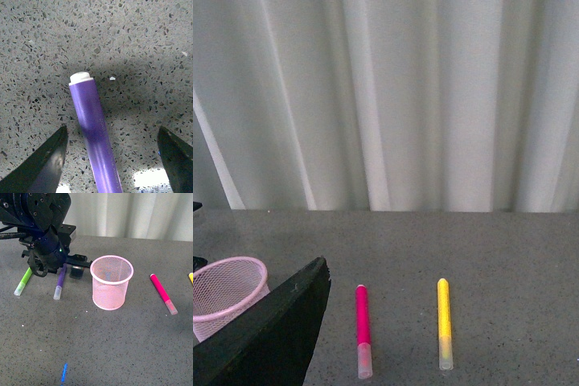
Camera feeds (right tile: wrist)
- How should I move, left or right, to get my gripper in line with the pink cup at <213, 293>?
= left
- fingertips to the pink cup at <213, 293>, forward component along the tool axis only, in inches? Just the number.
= 7.2
